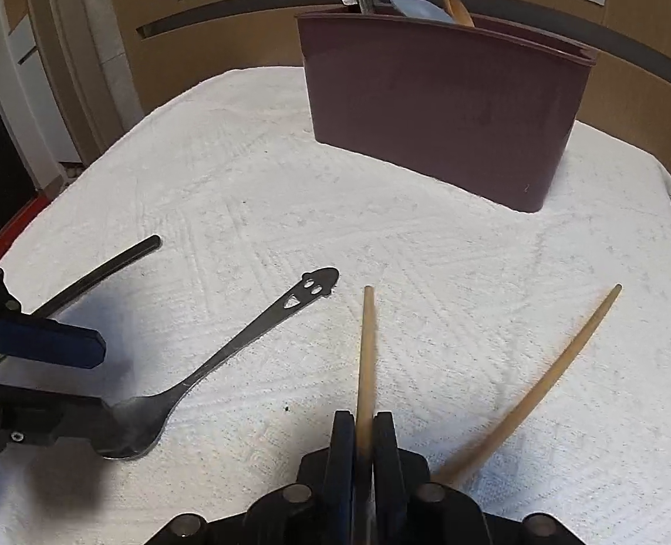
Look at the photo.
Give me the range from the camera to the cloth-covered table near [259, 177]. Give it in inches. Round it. It's about 9in away.
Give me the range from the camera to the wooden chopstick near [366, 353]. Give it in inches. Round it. It's about 6in away.
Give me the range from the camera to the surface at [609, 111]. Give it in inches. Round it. It's about 11in away.
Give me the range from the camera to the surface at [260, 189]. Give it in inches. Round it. It's about 9in away.
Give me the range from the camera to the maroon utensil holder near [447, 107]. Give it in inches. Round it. It's about 7in away.
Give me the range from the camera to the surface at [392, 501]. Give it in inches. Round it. It's about 3in away.
